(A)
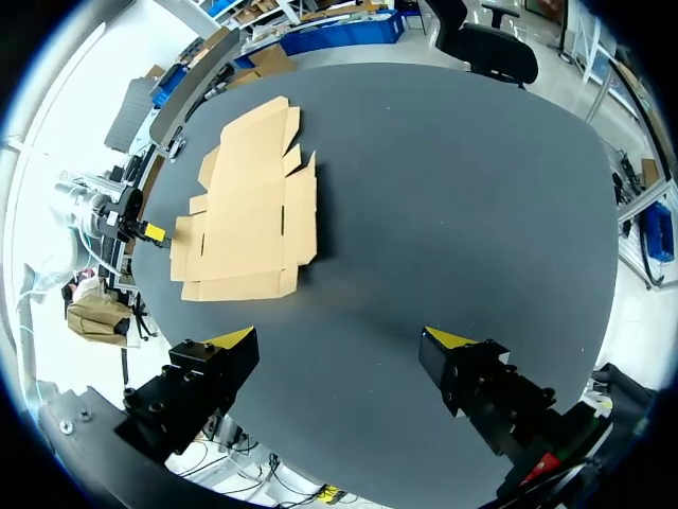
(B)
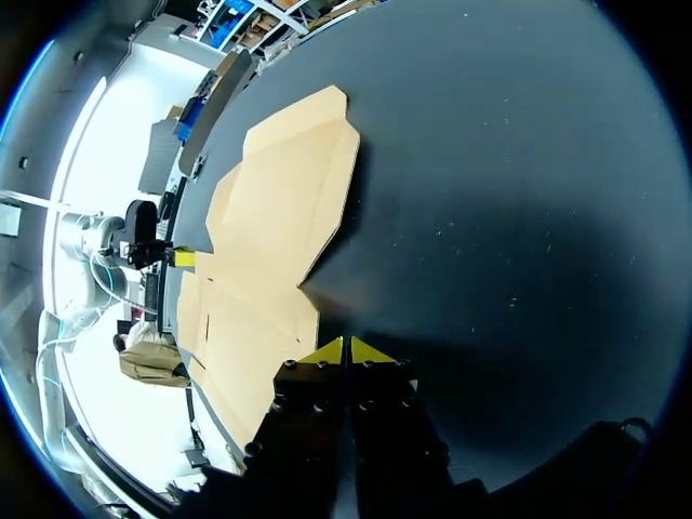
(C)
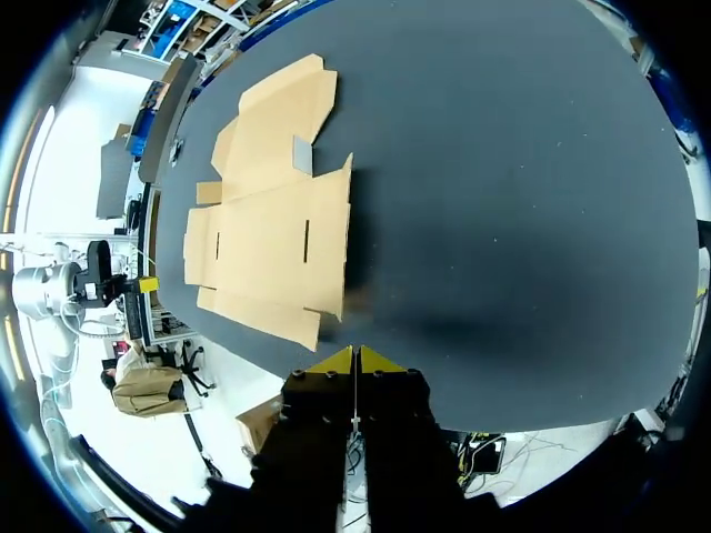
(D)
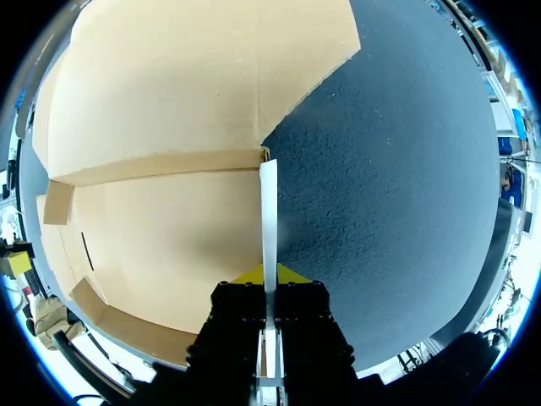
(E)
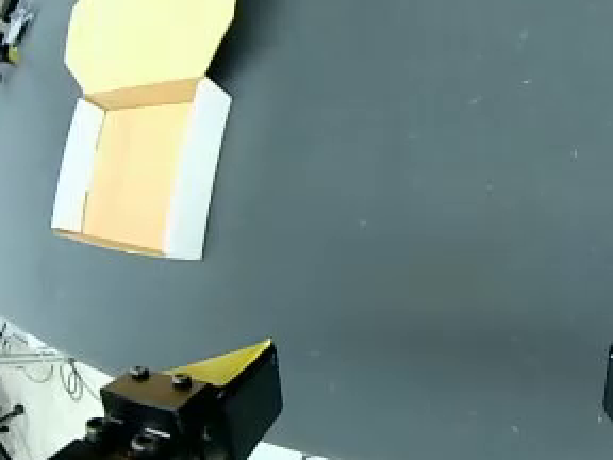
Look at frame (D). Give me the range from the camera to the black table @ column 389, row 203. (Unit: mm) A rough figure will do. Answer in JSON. {"value_mm": 105}
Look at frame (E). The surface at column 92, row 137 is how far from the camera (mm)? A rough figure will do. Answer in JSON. {"value_mm": 468}
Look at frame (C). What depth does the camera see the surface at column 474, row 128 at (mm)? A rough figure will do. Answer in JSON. {"value_mm": 159}
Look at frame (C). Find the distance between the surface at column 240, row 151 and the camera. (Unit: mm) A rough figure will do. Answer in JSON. {"value_mm": 307}
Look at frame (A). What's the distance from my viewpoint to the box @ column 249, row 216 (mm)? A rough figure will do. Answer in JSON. {"value_mm": 326}
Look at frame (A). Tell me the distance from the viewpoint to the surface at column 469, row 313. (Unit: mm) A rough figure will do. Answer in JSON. {"value_mm": 197}
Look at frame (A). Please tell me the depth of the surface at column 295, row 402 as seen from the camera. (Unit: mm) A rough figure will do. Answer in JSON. {"value_mm": 243}
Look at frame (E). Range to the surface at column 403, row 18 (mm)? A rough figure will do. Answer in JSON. {"value_mm": 312}
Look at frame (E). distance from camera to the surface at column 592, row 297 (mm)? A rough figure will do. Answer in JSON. {"value_mm": 230}
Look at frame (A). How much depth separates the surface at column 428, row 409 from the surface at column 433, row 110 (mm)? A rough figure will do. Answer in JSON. {"value_mm": 63}
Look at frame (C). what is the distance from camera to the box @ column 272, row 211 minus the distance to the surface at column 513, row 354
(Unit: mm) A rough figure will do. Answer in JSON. {"value_mm": 117}
